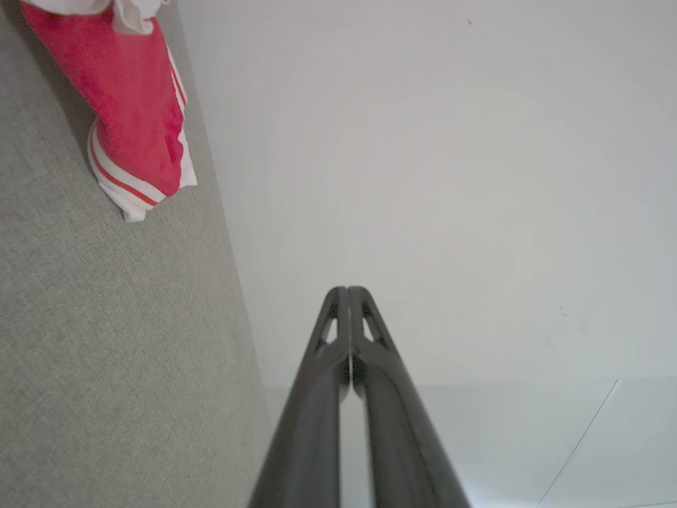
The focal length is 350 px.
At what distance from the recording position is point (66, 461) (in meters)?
0.184

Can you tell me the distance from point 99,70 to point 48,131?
44 millimetres

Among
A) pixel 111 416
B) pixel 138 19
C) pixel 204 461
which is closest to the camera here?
pixel 138 19

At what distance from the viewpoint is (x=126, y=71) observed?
175 millimetres

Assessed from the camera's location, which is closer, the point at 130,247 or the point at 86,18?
the point at 86,18

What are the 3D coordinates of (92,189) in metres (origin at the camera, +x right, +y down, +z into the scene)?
(-0.142, -0.037, 0.202)

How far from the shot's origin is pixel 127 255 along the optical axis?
0.756 feet

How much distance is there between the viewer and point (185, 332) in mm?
303

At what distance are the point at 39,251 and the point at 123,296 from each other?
0.065m

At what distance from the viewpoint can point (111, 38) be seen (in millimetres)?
161

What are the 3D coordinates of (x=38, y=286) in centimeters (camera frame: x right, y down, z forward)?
(-14.3, 1.5, 16.7)

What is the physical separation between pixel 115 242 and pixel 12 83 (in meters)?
0.096

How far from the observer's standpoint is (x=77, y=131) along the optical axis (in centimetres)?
19.1

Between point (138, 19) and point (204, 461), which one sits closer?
point (138, 19)

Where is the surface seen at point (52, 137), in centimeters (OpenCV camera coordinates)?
(-14.5, -5.9, 17.5)

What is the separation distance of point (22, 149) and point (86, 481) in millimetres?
181

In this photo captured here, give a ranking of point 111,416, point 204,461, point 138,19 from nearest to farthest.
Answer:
point 138,19 < point 111,416 < point 204,461

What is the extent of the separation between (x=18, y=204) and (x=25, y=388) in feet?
0.277

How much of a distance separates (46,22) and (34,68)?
30 millimetres

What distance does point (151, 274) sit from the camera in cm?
25.5

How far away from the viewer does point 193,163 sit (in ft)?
1.104

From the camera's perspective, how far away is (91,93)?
0.526 ft

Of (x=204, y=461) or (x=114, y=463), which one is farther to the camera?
(x=204, y=461)
